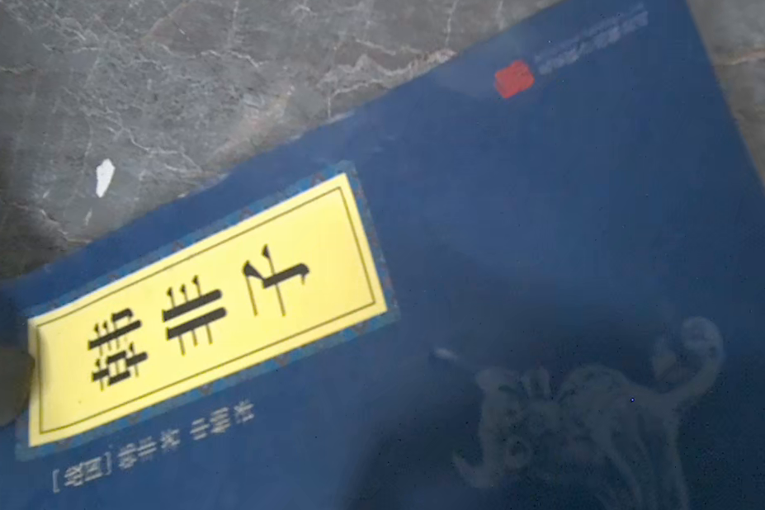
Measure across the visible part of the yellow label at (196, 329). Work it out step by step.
Physical span ≈ 3.4 cm
Edge pixels: (167, 257), (217, 380)
Span in the image = √((217 - 167)² + (380 - 257)²) = 133 px
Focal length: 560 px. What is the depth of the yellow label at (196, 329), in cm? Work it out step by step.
Depth = focal length · physical span / span in the image = 560 · 3.4 / 133 = 14.3 cm
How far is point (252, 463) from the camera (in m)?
0.12
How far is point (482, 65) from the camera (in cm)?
13.3
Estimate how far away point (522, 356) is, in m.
0.11
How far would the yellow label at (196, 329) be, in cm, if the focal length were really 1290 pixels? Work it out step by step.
Depth = focal length · physical span / span in the image = 1290 · 3.4 / 133 = 33.0 cm
